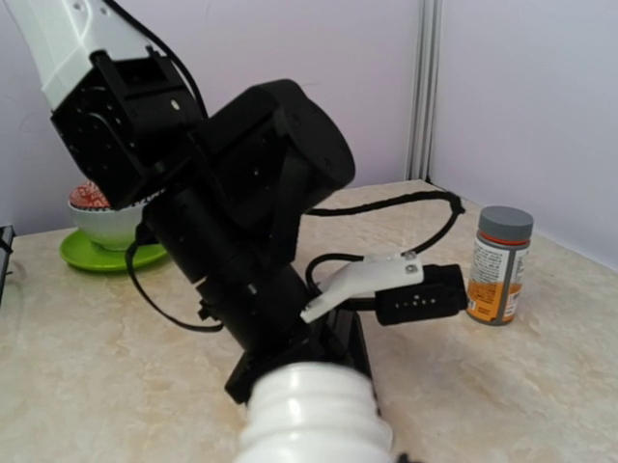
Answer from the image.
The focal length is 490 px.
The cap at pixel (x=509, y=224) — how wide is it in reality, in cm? 4.9 cm
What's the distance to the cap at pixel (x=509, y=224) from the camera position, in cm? 42.5 cm
